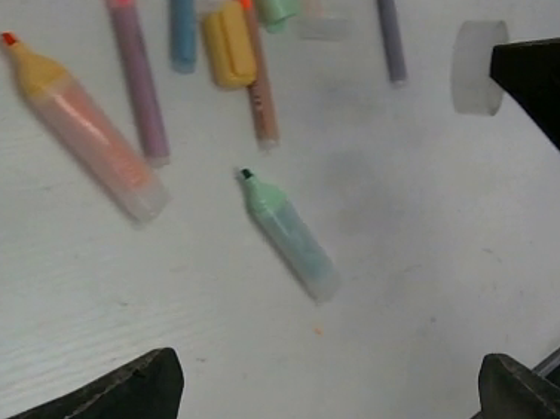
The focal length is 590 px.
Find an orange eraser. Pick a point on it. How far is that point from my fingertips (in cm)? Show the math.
Where the fingertips would meet: at (327, 364), depth ~ 14.9 cm
Orange eraser: at (230, 45), depth ~ 32.8 cm
Ahead = object depth - fingertip depth = 32.8 - 14.9 = 17.9 cm
Right of the fingertips ~ -6.1 cm
Down from the fingertips ~ -16.0 cm
Distance = sqrt(ahead**2 + right**2 + down**2) = sqrt(17.9**2 + (-6.1)**2 + (-16.0)**2) = 24.8 cm
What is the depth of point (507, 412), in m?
0.124
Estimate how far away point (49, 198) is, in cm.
27.9
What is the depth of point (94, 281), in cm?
29.5
